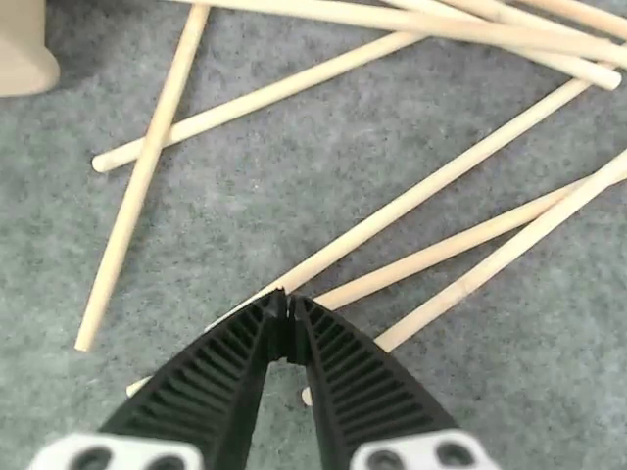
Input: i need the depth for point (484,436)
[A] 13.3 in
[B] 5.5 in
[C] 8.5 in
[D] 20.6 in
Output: B
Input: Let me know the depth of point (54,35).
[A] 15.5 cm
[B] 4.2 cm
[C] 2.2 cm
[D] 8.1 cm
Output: A
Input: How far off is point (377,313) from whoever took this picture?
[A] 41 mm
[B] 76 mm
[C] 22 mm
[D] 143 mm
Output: D
